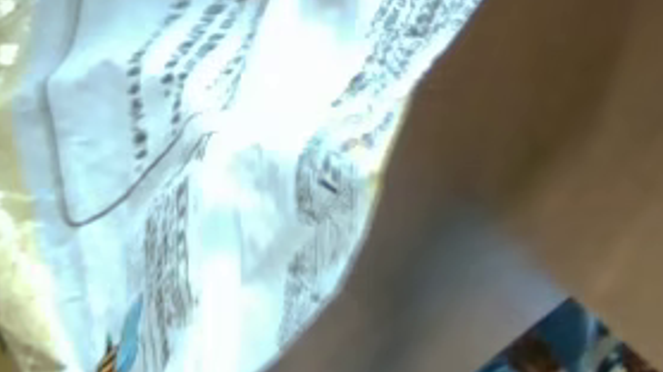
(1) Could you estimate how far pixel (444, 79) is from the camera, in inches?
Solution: 9 in.
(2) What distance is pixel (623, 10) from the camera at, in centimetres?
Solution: 33 cm.
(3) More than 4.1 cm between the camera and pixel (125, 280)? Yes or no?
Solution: Yes.
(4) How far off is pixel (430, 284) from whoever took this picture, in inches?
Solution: 15 in.
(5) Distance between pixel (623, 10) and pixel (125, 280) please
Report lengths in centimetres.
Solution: 28 cm.
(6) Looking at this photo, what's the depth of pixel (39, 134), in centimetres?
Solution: 7 cm.
